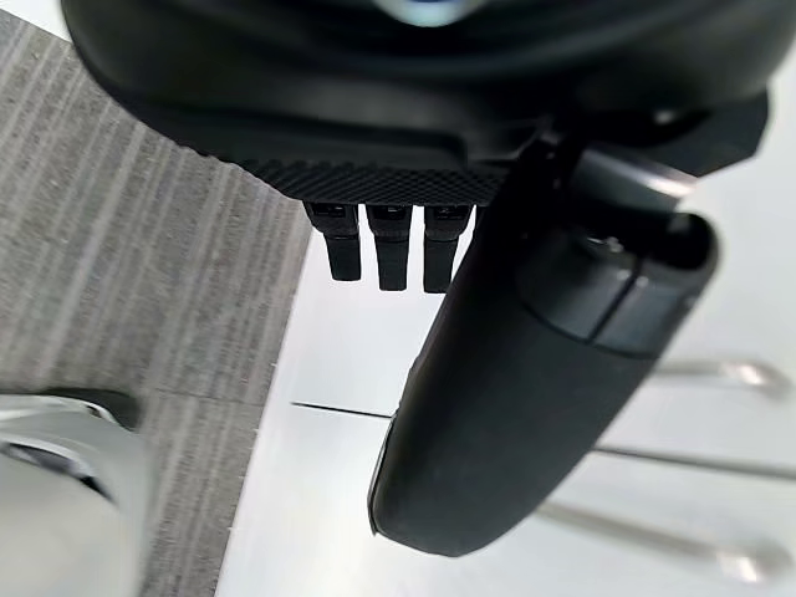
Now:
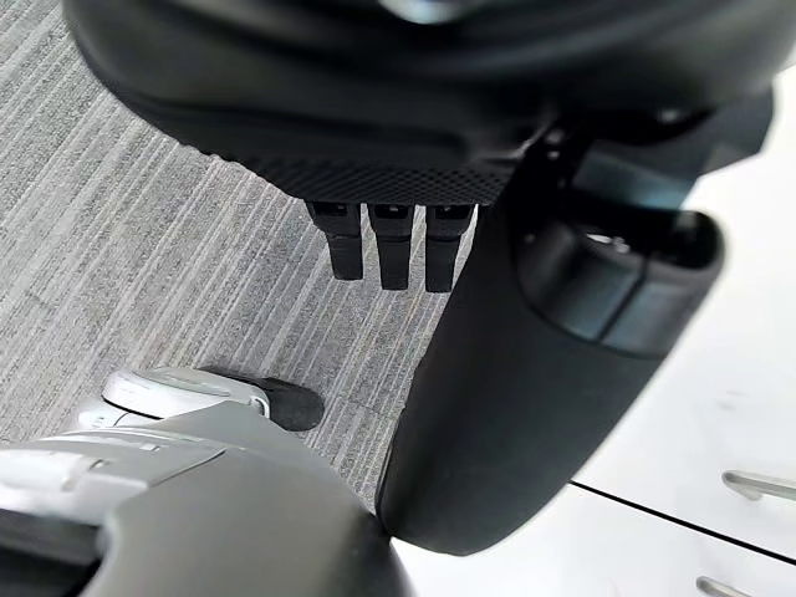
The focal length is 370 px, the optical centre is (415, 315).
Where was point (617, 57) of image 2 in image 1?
on the gripper
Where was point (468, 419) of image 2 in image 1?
on the gripper
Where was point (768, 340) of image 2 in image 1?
hidden
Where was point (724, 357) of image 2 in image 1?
hidden
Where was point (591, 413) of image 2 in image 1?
on the gripper
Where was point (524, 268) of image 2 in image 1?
on the gripper
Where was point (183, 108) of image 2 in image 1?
on the gripper
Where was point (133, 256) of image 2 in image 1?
out of view
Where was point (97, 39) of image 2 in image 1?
on the gripper
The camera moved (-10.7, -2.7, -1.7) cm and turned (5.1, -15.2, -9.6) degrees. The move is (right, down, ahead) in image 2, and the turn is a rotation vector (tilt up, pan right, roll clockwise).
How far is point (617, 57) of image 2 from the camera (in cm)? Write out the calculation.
Same point in image 1: it moves with the camera, so can't triangulate
Estimated depth ≈ 4.0 cm
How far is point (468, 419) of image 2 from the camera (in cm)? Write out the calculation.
Same point in image 1: it moves with the camera, so can't triangulate
Estimated depth ≈ 6.1 cm
